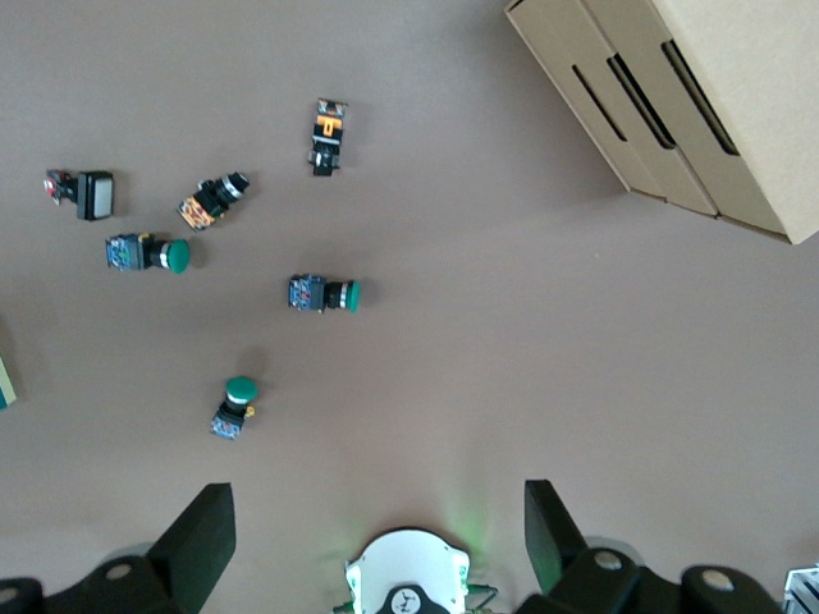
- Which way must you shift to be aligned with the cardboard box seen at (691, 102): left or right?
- right
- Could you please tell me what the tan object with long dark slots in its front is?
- A cardboard drawer unit
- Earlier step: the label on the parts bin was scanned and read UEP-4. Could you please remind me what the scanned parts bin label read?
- UEP-4
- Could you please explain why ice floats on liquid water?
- Ice floats because water expands as it freezes, making ice less dense than liquid water.
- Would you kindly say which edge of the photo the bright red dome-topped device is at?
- The bottom edge, but it's white, not red
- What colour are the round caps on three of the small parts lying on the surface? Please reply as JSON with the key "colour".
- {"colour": "green"}
